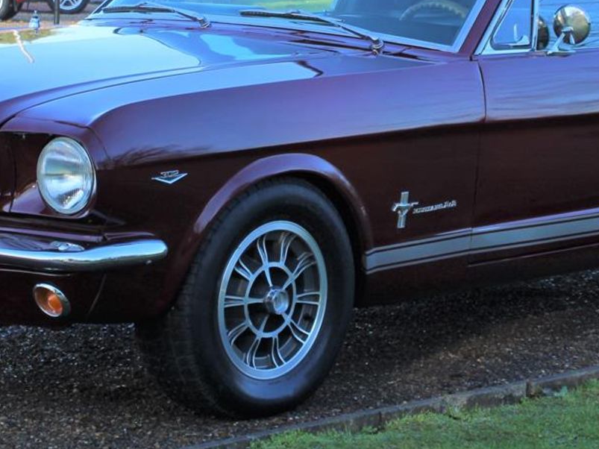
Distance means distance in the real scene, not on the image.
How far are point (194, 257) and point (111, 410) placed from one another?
0.67 metres

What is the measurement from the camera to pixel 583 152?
575cm

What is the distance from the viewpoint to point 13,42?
550 cm

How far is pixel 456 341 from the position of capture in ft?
19.8

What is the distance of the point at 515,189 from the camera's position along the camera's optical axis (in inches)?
218

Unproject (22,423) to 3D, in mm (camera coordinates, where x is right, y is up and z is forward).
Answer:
(-806, -575, 4843)

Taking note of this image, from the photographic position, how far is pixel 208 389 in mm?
4730

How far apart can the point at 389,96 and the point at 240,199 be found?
2.25 ft

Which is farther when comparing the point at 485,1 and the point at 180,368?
the point at 485,1

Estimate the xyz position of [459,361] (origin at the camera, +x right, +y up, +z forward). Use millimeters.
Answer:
(550, -470, 5733)

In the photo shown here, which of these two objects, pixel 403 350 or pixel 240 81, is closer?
pixel 240 81

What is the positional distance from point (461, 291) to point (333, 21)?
1.01 m

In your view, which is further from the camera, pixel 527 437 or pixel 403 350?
pixel 403 350

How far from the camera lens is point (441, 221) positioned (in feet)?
17.4

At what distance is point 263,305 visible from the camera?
4879 millimetres

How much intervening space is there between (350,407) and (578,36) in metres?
1.54

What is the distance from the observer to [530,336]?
6.16 metres

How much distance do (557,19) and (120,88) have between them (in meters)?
1.79

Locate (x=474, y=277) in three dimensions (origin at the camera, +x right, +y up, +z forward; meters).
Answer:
(0.58, -0.17, 5.52)

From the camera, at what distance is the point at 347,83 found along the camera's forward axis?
501cm

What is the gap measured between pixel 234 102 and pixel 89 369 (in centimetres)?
125
